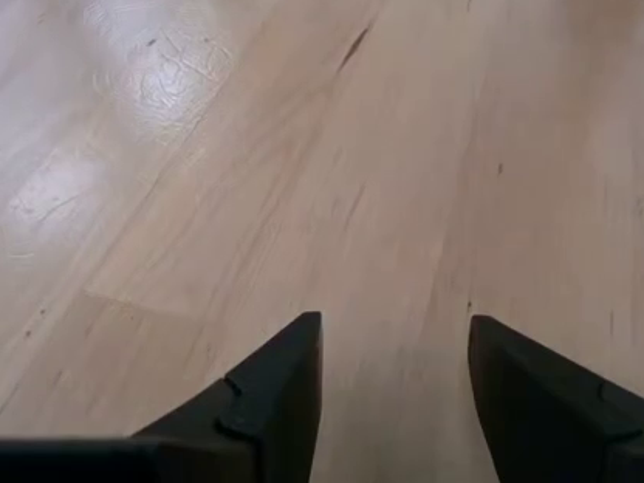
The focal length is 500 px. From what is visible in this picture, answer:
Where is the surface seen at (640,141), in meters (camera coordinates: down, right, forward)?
(-0.029, 0.094, 0.142)

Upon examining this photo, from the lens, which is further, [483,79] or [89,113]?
[89,113]

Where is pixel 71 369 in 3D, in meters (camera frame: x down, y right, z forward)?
(0.032, -0.062, 0.128)

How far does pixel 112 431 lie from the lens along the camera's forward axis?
0.116 meters

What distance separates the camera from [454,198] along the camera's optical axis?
0.460 ft

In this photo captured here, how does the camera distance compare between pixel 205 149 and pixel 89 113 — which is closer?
pixel 205 149

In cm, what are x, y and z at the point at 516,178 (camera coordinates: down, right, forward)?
(-1.8, 5.6, 14.1)

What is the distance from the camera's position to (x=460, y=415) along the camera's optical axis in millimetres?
105

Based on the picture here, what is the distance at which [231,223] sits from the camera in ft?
0.487

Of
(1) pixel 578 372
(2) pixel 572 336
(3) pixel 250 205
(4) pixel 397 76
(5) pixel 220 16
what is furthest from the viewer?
(5) pixel 220 16

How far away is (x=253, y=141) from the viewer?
0.168 metres

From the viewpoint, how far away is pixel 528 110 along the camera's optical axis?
0.515ft

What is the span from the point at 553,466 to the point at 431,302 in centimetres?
5.7

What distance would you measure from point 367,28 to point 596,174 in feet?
0.350

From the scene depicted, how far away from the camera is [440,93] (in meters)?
0.168

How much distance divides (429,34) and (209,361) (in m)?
0.143

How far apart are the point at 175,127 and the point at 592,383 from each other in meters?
0.153

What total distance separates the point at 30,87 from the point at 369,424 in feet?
0.628

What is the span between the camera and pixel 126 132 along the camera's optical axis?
0.597ft

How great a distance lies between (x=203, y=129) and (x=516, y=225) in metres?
0.108

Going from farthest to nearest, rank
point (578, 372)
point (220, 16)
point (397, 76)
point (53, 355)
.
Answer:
point (220, 16), point (397, 76), point (53, 355), point (578, 372)

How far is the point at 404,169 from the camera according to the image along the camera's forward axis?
150 mm

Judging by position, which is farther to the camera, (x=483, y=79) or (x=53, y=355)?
(x=483, y=79)
